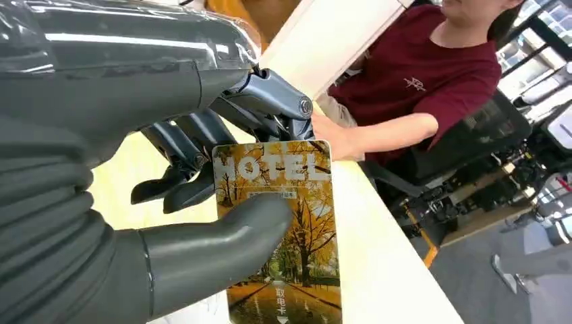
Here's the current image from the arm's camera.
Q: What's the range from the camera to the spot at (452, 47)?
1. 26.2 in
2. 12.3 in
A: 1
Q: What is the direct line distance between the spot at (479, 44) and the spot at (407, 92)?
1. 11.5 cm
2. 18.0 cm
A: 2
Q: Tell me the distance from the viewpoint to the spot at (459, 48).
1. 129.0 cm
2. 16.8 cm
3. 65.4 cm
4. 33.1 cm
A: 3
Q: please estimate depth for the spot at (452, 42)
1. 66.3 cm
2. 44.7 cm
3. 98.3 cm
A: 1
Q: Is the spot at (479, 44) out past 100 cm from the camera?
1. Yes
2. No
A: 2
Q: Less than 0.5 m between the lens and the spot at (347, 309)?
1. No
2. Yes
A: 2
